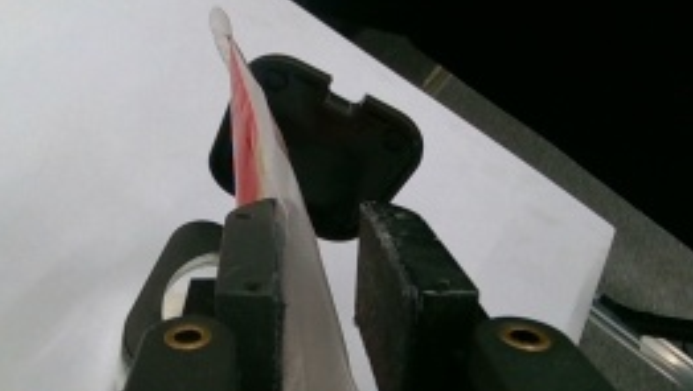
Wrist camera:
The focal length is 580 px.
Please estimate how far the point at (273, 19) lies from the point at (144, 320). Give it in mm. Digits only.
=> 313
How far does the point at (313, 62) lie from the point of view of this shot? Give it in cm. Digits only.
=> 44.9
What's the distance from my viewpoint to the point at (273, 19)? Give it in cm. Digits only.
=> 46.0
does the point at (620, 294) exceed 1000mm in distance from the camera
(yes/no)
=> yes
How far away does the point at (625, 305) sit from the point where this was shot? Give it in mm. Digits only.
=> 1395
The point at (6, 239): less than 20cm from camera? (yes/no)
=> no
